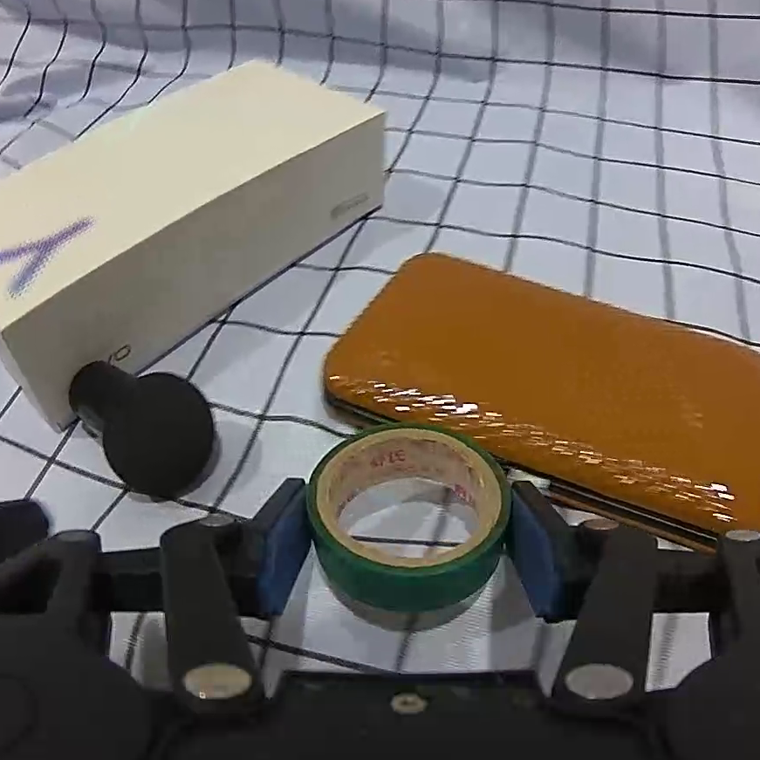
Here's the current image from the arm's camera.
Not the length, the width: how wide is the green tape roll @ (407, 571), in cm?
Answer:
4.0
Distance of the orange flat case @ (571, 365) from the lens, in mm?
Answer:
209
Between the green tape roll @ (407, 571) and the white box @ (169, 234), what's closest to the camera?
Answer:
green tape roll
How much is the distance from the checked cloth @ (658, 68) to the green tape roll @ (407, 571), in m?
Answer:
0.352
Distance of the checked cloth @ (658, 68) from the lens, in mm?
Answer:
357
